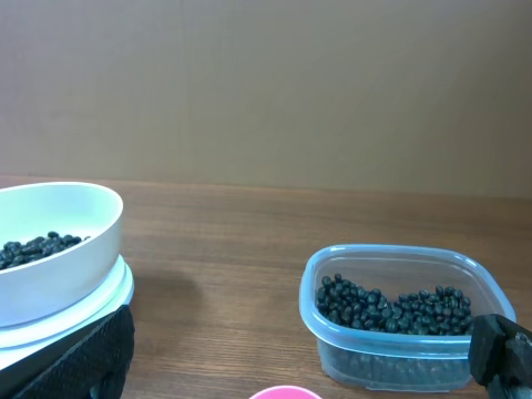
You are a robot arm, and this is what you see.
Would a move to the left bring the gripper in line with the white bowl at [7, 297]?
yes
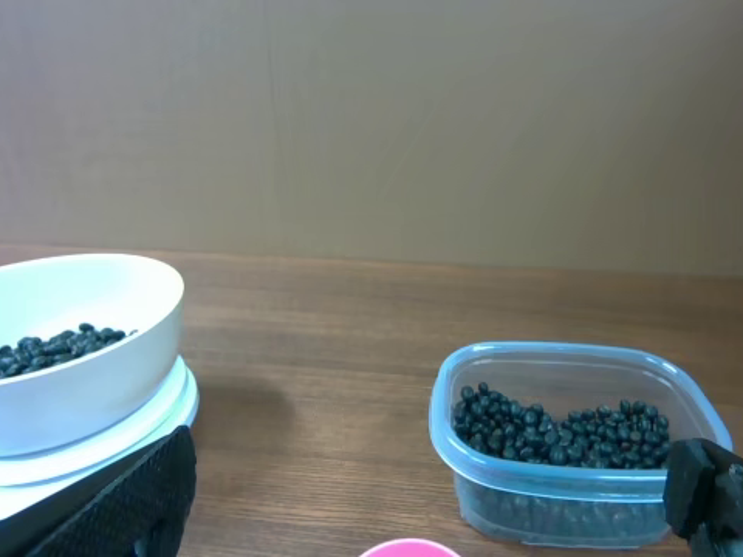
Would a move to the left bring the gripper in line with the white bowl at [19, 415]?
yes
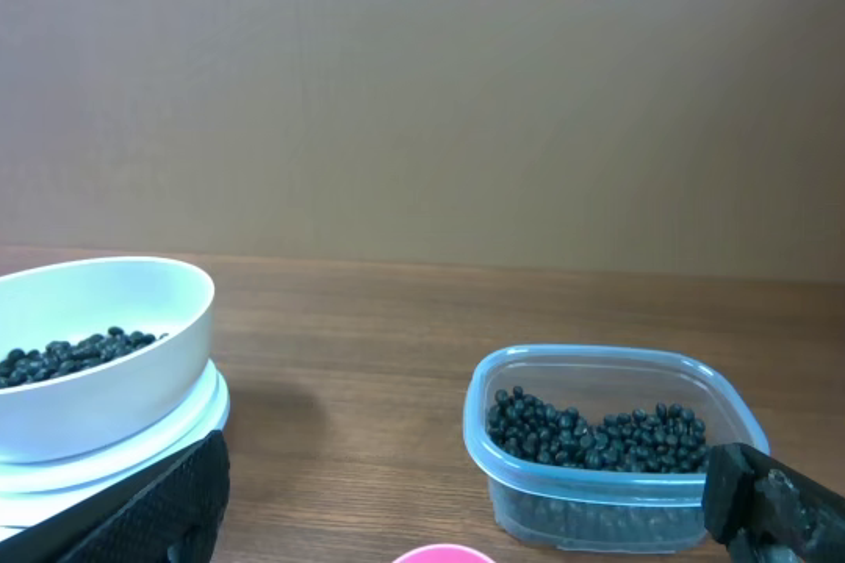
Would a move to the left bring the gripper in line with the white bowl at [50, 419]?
yes
